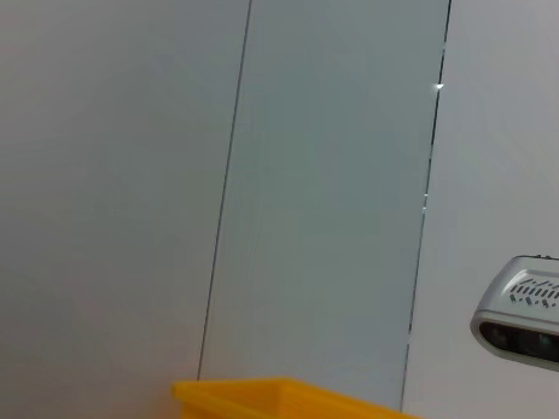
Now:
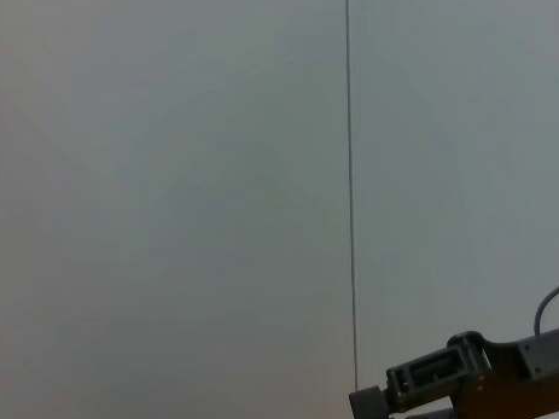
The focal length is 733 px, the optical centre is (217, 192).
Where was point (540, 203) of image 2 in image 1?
[393, 151]
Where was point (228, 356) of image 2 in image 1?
[96, 261]
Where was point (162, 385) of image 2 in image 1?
[28, 283]
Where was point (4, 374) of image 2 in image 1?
out of view
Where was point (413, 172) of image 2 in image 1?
[292, 105]
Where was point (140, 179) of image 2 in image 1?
[32, 71]
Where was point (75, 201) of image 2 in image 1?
out of view
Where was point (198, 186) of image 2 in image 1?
[90, 88]
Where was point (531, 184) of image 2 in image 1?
[389, 132]
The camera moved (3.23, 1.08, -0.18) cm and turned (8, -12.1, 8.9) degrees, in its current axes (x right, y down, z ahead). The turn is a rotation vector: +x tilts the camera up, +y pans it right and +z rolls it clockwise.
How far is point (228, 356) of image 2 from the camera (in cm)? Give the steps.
In image 1: (96, 261)
Lens distortion: small
With the camera's turn undone = (96, 261) rotated by (-8, 12.1, -8.9) degrees = (271, 371)
Shift in x = 271 - 228 = 43 px
Pixels from centre = 271 - 217 = 54 px
Depth = (focal length * move right - pixels from centre * move ahead) / shift = (733 * 3.23 - 54 * (-0.18)) / 43 = (2367.59 - (-9.72)) / 43 = 2377.31 / 43 = 55.3 cm
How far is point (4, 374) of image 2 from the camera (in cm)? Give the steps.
In image 1: out of view, so can't triangulate
Depth ≈ 45.1 cm
